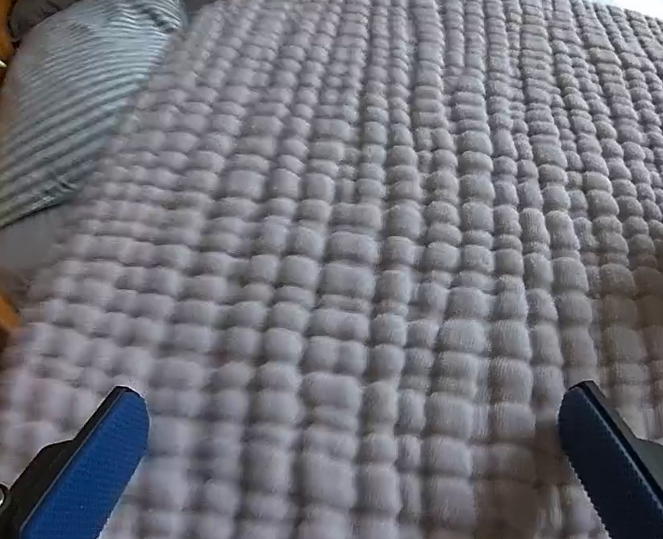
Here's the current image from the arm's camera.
Need the closer of point (289,116) and point (522,36) to the camera. Tell me briefly. Closer: point (289,116)
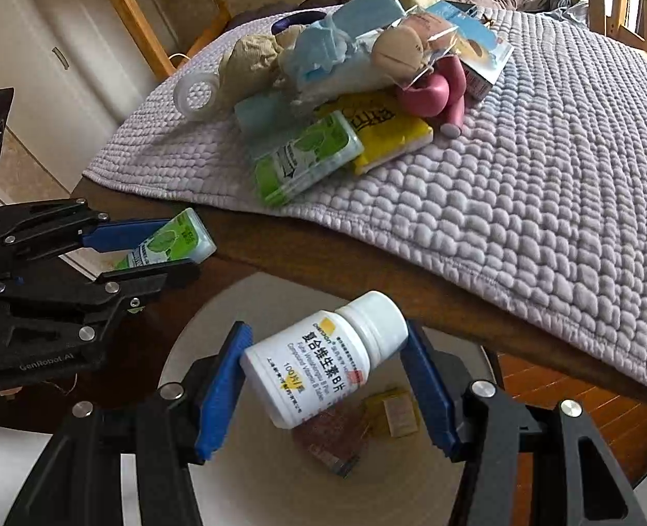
Need the closer of point (213,226) and point (127,100) to the camera. Tell me briefly. Closer: point (213,226)
